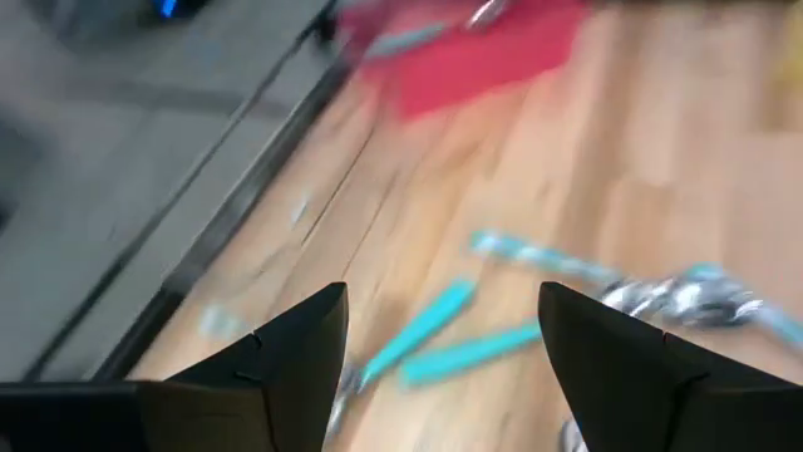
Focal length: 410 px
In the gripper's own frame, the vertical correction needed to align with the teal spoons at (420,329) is 0.13 meters down.
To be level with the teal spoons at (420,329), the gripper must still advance 0.18 meters.
